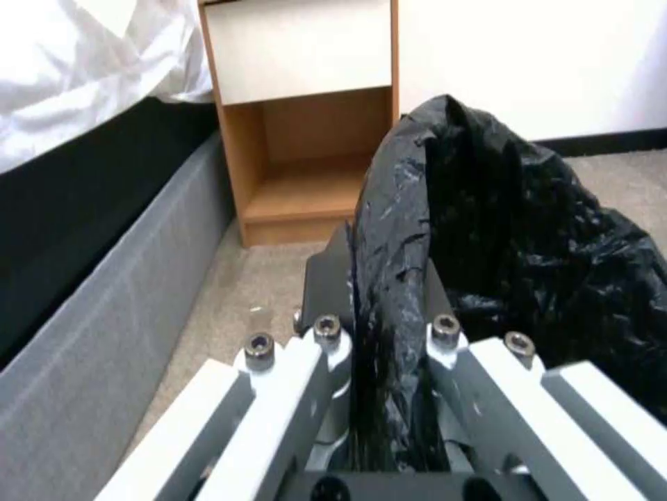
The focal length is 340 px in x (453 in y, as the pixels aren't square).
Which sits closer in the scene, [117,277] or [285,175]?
[117,277]

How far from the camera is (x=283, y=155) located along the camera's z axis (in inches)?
43.54

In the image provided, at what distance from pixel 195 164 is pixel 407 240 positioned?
2.587 feet

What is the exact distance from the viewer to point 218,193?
894 millimetres

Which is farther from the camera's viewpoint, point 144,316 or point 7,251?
point 144,316

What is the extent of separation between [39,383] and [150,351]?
192 mm

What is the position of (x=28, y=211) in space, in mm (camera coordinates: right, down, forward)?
(-368, -34, 403)

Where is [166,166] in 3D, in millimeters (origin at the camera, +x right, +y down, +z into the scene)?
(-353, -131, 712)

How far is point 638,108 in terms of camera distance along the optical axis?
980 mm

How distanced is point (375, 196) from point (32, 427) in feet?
1.50

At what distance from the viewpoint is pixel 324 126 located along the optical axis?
106.3 centimetres

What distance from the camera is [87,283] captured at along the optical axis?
1.578ft

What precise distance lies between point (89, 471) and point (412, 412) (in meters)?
0.53

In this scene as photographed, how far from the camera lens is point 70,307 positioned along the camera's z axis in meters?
0.45

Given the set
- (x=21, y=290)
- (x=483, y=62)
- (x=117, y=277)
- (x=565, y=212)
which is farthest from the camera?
(x=483, y=62)

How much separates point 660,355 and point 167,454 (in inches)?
9.31

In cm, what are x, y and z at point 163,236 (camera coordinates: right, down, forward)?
(-31.7, -1.8, 62.9)

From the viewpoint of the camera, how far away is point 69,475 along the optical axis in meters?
0.41

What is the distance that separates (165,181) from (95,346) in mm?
319

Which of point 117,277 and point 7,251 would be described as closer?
point 7,251

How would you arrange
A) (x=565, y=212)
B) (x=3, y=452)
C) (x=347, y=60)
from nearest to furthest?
1. (x=565, y=212)
2. (x=3, y=452)
3. (x=347, y=60)

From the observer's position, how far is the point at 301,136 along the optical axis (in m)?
1.08

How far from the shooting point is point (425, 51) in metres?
0.97
